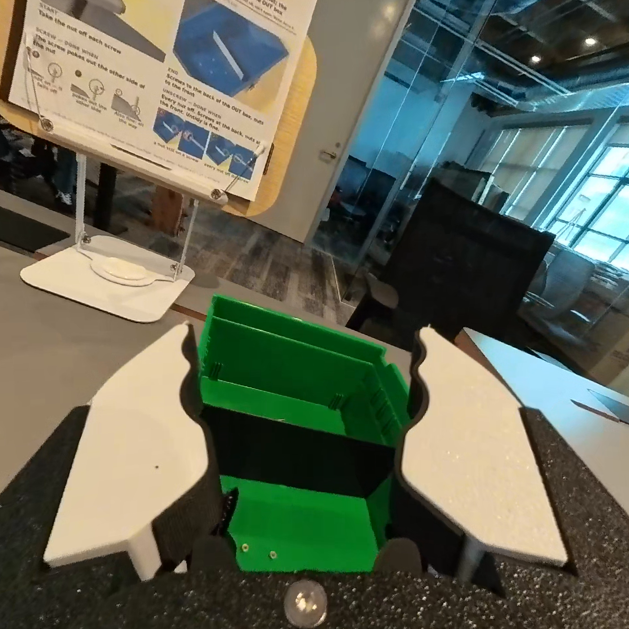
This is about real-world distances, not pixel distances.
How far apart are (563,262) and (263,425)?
507.4 centimetres

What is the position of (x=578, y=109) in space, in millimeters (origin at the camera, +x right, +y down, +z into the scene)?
(3407, -2592, 5138)

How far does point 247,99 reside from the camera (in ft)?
1.590

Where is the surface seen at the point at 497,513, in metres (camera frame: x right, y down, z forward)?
(0.032, 0.035, 0.061)

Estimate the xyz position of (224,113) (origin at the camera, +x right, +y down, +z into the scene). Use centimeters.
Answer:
(-11.4, -24.5, 48.1)

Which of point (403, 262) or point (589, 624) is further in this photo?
point (403, 262)

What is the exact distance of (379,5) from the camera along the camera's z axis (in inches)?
129.82

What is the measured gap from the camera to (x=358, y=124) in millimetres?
3565

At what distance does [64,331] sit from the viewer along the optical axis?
38.7 cm

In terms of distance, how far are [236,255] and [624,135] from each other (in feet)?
17.048

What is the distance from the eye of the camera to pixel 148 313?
473 mm

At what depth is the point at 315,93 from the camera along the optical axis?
351.4cm

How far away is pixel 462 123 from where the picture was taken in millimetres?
3937

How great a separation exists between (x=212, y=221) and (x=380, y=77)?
1.910 meters

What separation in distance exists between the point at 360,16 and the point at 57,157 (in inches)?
105.84

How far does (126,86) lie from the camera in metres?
0.448

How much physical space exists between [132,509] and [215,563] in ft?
0.064

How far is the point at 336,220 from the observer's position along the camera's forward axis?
4.237 meters

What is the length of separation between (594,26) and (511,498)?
19.005 ft
